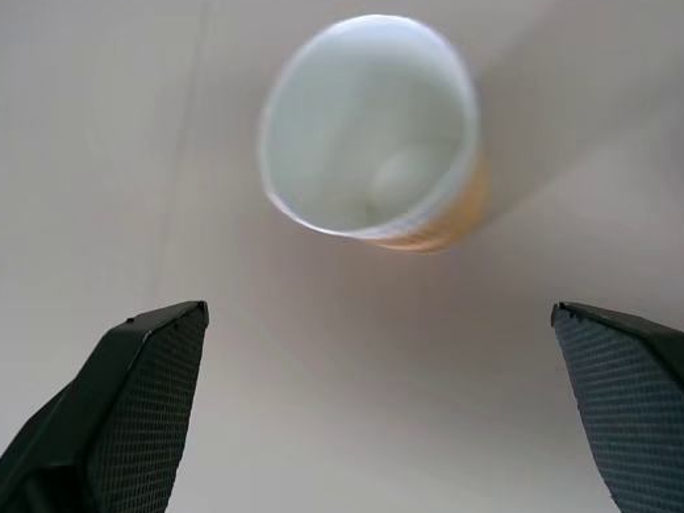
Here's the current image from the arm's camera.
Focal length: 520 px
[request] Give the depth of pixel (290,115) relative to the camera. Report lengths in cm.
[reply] Around 18.9 cm.
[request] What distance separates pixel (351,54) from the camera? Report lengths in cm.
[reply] Around 18.2 cm.
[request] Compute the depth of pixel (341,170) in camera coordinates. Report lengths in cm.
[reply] Around 21.8 cm.
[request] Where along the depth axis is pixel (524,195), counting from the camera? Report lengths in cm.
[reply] Around 22.5 cm.
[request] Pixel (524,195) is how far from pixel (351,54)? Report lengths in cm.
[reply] Around 9.6 cm.
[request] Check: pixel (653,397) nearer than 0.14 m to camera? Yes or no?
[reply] Yes.
